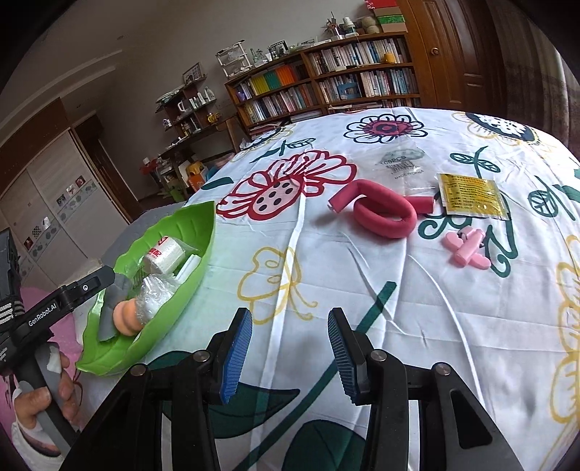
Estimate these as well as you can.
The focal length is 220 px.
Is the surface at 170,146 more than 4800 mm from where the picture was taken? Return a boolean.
false
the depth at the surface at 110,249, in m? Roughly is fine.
approx. 1.51 m
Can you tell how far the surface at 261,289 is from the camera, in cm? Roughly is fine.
approx. 18 cm
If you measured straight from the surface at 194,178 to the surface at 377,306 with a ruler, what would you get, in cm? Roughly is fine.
approx. 291 cm
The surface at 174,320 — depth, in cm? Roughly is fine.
approx. 17 cm
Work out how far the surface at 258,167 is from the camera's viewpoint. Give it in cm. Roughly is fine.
approx. 36 cm
